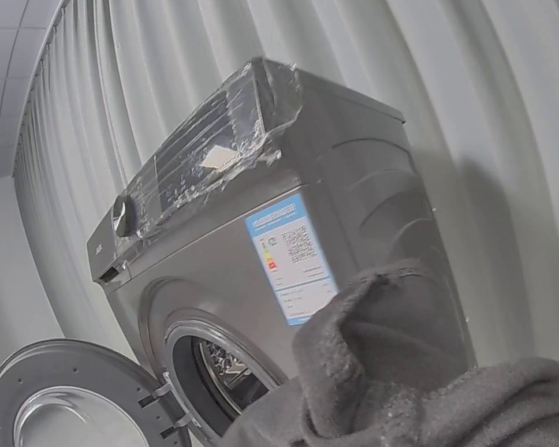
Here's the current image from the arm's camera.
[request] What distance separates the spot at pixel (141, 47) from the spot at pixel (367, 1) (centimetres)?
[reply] Around 99.8 centimetres
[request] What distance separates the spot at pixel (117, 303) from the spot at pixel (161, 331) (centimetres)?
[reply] Around 15.0 centimetres
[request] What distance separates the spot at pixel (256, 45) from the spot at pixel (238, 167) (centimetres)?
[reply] Around 87.1 centimetres
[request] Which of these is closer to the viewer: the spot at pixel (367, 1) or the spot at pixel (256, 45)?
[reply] The spot at pixel (367, 1)
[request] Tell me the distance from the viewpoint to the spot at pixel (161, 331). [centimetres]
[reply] Around 51.1 centimetres
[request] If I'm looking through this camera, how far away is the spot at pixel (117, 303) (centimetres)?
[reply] Around 59.1 centimetres
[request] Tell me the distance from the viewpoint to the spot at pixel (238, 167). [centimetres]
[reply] Around 26.9 centimetres
